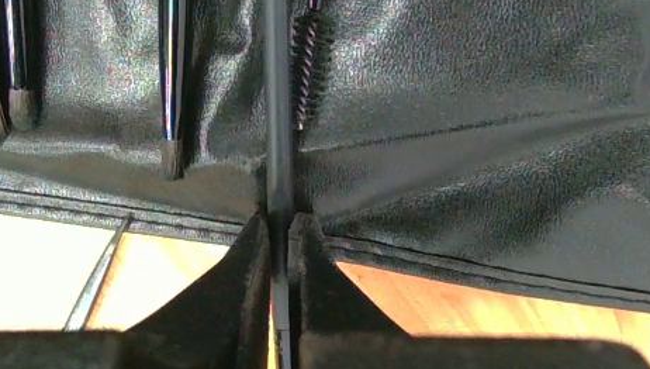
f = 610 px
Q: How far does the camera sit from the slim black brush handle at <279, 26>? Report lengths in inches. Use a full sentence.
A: In this image, the depth of the slim black brush handle at <279, 26> is roughly 4.8 inches.
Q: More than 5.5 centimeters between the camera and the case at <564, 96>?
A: yes
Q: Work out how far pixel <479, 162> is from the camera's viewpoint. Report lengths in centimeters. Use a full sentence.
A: From the lens, pixel <479, 162> is about 13.8 centimeters away.
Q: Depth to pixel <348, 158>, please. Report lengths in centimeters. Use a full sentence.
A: The range from the camera to pixel <348, 158> is 14.0 centimeters.
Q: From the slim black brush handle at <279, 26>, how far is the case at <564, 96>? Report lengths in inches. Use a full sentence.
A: distance from the slim black brush handle at <279, 26> to the case at <564, 96> is roughly 2.5 inches
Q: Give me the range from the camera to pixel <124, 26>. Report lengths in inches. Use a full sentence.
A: Looking through the camera, pixel <124, 26> is about 5.3 inches away.
